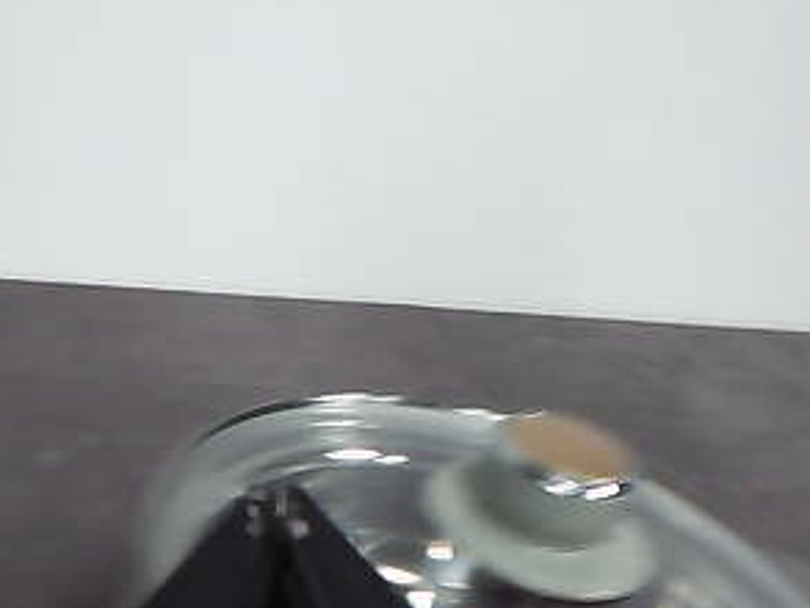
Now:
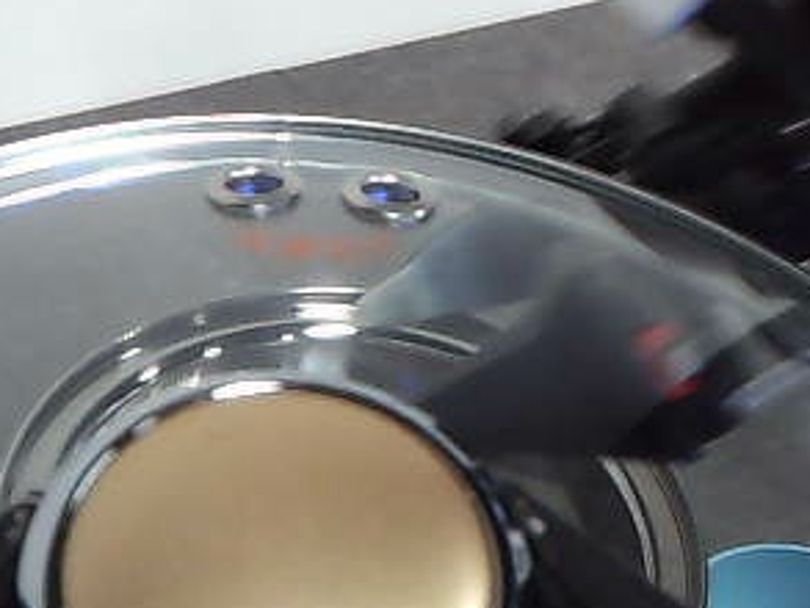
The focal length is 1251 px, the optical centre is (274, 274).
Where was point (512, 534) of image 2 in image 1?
on the gripper
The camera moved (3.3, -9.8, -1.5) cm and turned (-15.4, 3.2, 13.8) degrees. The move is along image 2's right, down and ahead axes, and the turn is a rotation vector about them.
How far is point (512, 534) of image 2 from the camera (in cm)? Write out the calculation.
Same point in image 1: it moves with the camera, so can't triangulate
Estimated depth ≈ 10.7 cm
